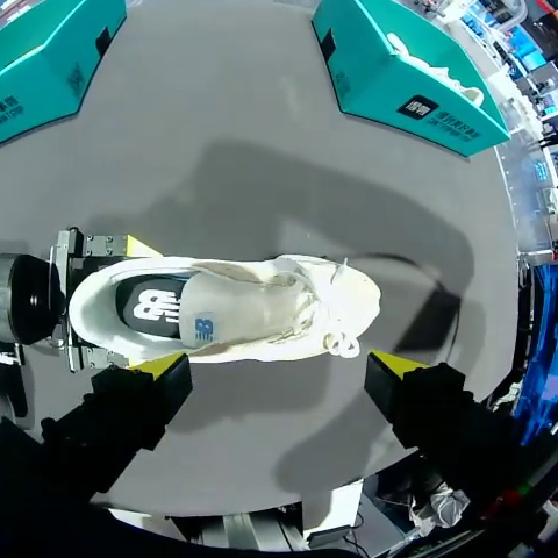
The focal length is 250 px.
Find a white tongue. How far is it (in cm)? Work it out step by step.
Pixel: (222, 310)
Endpoints: (180, 307), (292, 323)
Apparent size = sqrt((292 - 180)^2 + (323 - 307)^2) = 113 px
True size: about 8.9 cm
Distance = focal length * true size / apparent size = 250 * 8.9 / 113 = 19.7 cm
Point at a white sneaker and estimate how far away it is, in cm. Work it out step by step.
Pixel: (287, 307)
Endpoints: (223, 261), (224, 361)
Apparent size = sqrt((224 - 223)^2 + (361 - 261)^2) = 100 px
True size: about 7.5 cm
Distance = focal length * true size / apparent size = 250 * 7.5 / 100 = 18.8 cm
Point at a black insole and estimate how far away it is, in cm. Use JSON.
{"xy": [148, 301], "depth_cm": 19.8}
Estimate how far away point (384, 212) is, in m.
0.320
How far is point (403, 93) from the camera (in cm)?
24.9
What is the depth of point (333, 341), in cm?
21.2
